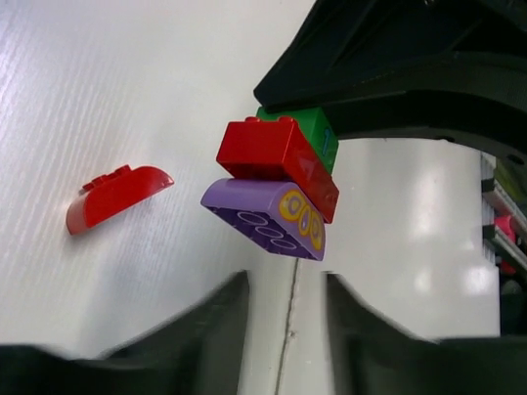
Suppose the wrist-camera picture is spun 180 degrees. Of the green brick at 313,122 or the purple brick at 272,212, which ends up closer to the image's bottom? -> The green brick
Sliding a ruler held flat across the picture from its top edge downward, which of the green brick at 313,122 or the purple brick at 272,212 does the ruler reach first? -> The green brick
